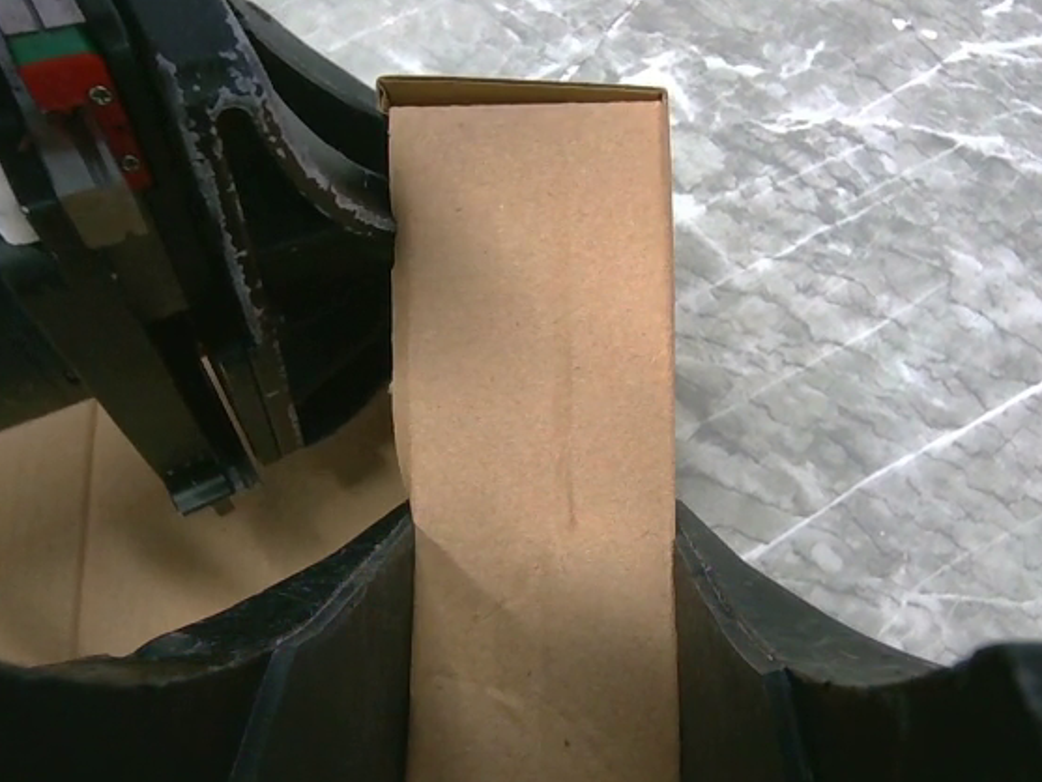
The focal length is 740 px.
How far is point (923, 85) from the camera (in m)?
0.238
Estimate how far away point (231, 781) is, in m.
0.060
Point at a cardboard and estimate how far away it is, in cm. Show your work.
Position in the image: (532, 189)
Edges: (406, 480), (672, 475)
Size in the image = √((672 − 406)² + (480 − 475)²) = 266 px
Actual size ≈ 4.4 cm
Depth = focal length × actual size ÷ size in the image = 740 × 4.4 ÷ 266 = 12.2 cm
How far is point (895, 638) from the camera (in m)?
0.215
